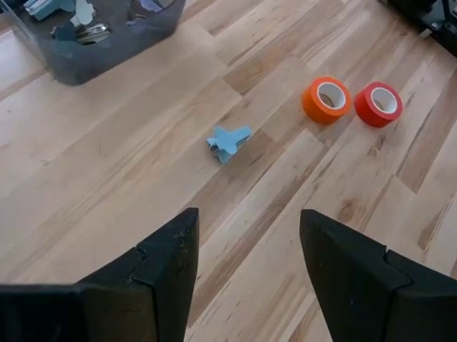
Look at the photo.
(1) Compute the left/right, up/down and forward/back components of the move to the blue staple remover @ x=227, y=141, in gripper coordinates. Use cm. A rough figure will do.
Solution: 1 to the left / 3 down / 25 forward
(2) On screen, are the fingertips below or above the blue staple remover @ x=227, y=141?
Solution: Below.
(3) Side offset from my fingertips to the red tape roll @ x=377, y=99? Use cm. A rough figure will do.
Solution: 22 to the right
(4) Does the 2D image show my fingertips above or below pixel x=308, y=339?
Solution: Above.
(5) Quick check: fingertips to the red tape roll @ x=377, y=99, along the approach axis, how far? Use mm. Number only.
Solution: 364
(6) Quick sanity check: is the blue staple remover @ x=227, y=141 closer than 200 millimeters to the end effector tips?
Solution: No.
